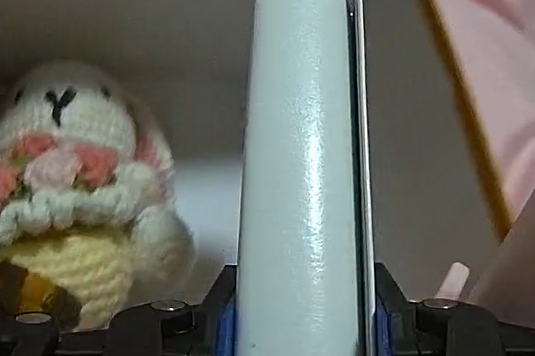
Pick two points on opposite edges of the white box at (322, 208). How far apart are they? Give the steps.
Real size ≈ 2.7 cm
Endpoints: (241, 207), (371, 209)
Size in pixels = √((371 - 241)² + (209 - 207)²) = 130 px
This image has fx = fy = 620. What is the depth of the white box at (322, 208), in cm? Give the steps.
Distance = focal length · real size / size in pixels = 620 · 2.7 / 130 = 12.9 cm
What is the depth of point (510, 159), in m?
0.29
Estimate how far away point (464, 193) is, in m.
0.24
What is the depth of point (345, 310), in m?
0.12
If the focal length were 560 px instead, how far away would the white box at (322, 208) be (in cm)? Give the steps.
Distance = focal length · real size / size in pixels = 560 · 2.7 / 130 = 11.6 cm
